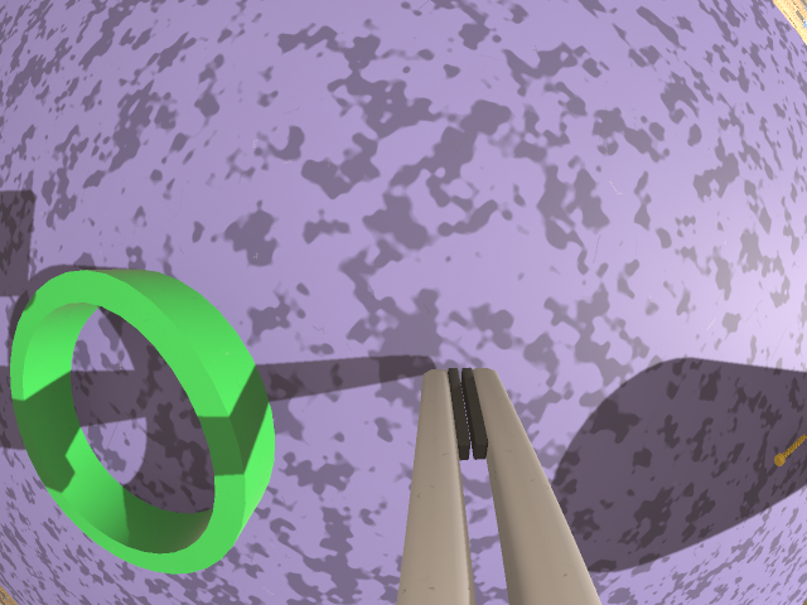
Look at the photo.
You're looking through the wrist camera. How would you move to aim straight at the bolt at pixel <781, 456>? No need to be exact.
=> right 152 mm and down 49 mm
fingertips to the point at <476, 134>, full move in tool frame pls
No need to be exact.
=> right 5 mm, up 56 mm and forward 28 mm
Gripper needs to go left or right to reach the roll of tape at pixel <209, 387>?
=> left
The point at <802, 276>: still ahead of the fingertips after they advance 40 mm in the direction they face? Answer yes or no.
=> no
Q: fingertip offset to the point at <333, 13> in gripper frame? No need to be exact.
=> left 36 mm, up 96 mm and forward 40 mm
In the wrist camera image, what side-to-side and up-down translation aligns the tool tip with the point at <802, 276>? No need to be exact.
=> right 151 mm and up 24 mm
